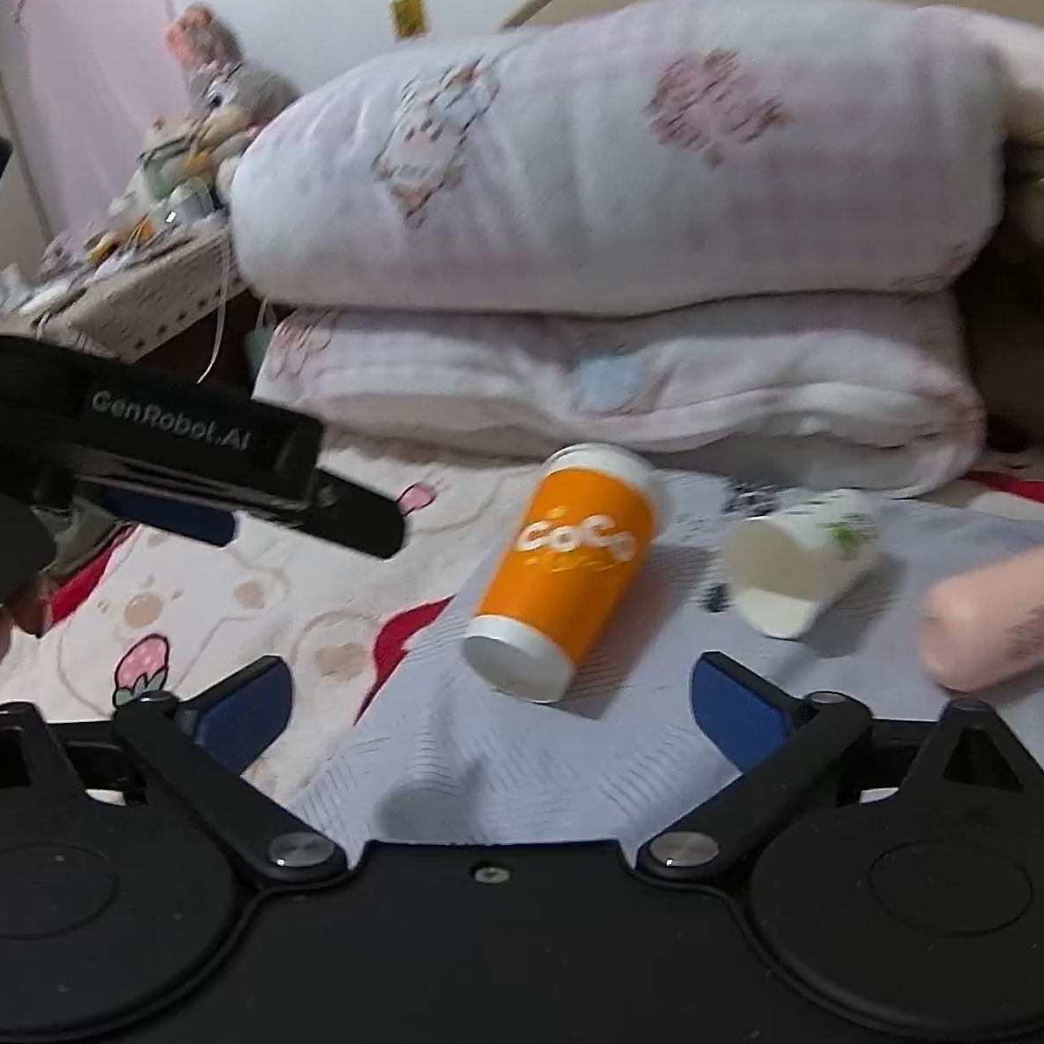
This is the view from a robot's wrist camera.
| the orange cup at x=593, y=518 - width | 0.064 m |
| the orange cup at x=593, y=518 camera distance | 0.339 m |
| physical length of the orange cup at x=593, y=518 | 0.150 m |
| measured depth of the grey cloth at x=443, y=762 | 0.312 m |
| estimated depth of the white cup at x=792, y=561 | 0.301 m |
